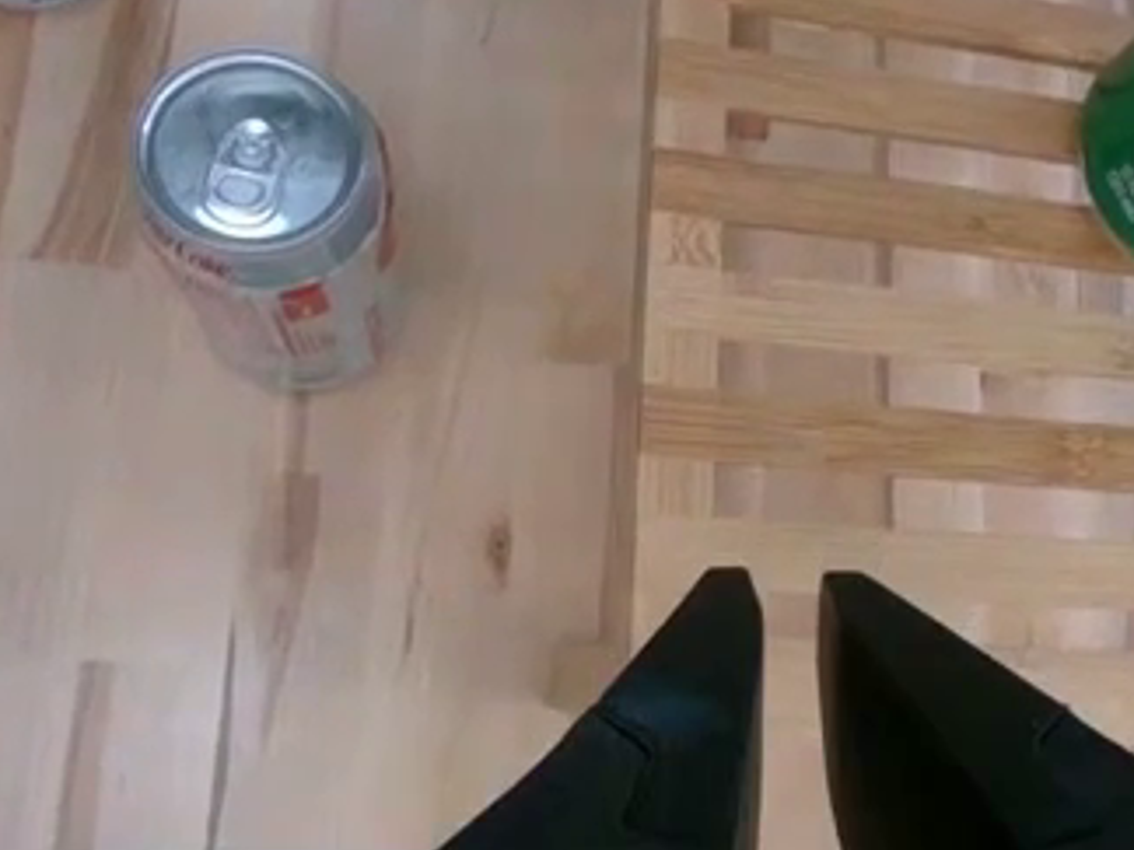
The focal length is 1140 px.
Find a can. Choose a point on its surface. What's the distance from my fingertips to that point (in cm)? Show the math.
Where the fingertips would meet: pixel (813, 628), depth: about 10.9 cm
Can: pixel (264, 176), depth: about 27.6 cm
Forward = object depth - fingertip depth = 27.6 - 10.9 = 16.7 cm
Right of the fingertips: about -11.7 cm
Down from the fingertips: about -8.1 cm
Total distance = sqrt(forward^2 + right^2 + down^2) = sqrt(16.7^2 + (-11.7)^2 + (-8.1)^2) = 21.9 cm
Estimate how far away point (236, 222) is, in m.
0.273
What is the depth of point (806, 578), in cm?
23.6
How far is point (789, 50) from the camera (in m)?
0.269
